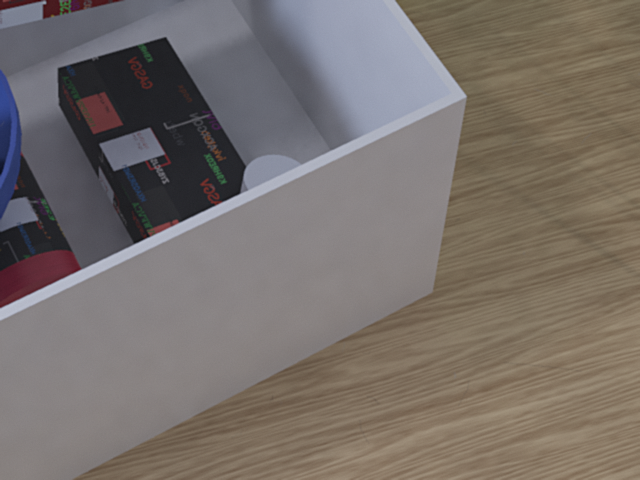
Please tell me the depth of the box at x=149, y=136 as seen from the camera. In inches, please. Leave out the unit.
29.7
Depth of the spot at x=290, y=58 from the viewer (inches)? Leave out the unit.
31.2
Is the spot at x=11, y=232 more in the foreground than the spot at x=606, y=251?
yes
